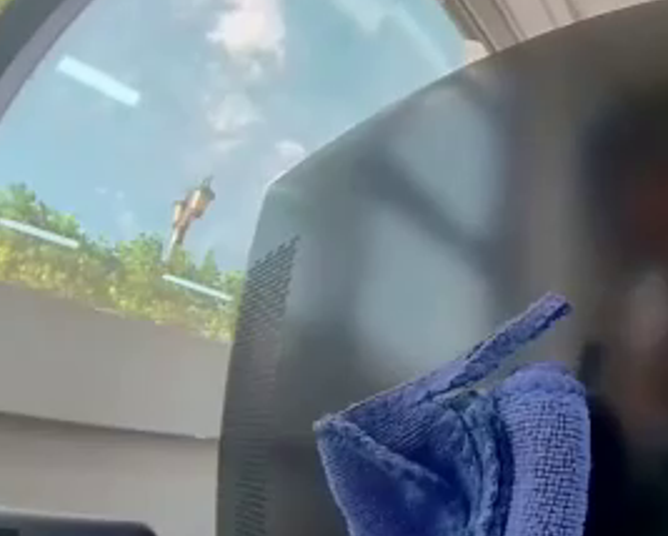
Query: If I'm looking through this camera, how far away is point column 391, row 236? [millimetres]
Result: Approximately 176 mm.
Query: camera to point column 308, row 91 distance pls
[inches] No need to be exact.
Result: Maybe 49 in.
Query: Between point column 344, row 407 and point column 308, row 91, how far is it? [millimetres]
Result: They're about 1237 mm apart.
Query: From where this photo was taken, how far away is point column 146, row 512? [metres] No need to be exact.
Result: Estimated at 0.32 m.
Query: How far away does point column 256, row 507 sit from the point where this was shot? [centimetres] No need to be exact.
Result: I'd say 19 cm.
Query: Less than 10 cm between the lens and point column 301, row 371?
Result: no
